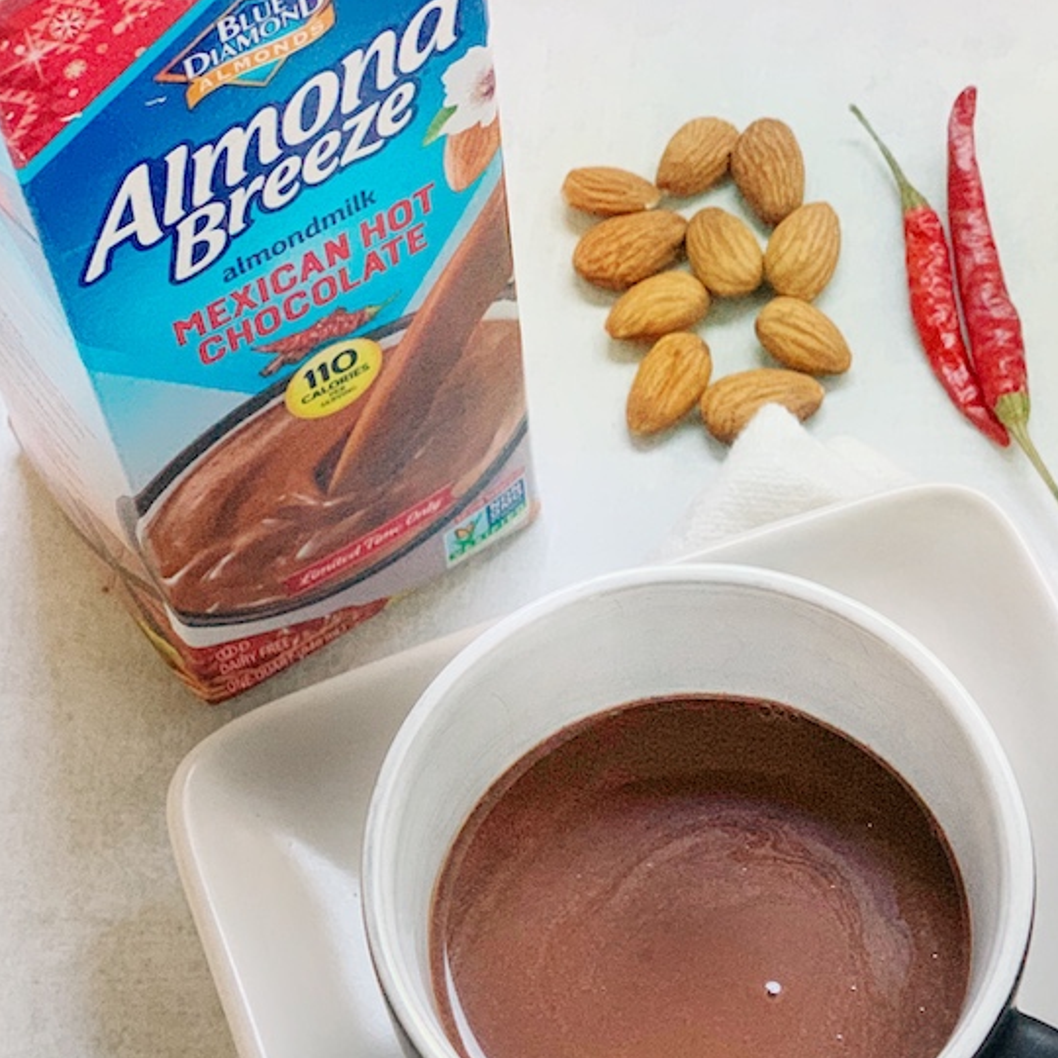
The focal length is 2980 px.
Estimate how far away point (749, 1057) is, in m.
0.494
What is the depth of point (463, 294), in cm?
58.0
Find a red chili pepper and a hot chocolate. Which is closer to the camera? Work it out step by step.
Red chili pepper: pixel (990, 292), depth ~ 67.1 cm
Hot chocolate: pixel (698, 931), depth ~ 50.7 cm
Depths: 50.7 < 67.1
Answer: hot chocolate
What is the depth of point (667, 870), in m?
0.516
